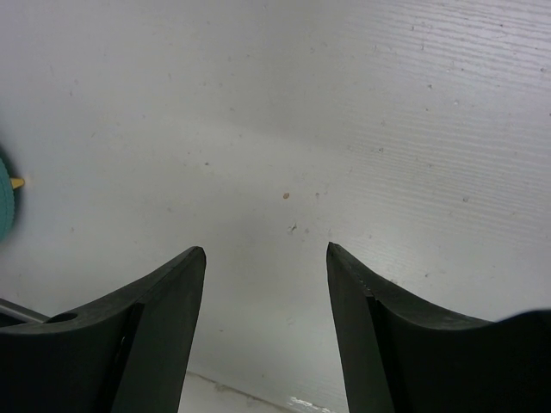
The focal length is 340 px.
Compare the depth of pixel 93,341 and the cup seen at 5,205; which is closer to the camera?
pixel 93,341
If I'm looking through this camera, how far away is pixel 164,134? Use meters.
0.281
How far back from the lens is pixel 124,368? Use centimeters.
7.3
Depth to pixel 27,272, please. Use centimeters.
36.2
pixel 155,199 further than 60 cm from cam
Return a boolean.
false
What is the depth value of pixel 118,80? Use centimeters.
27.8
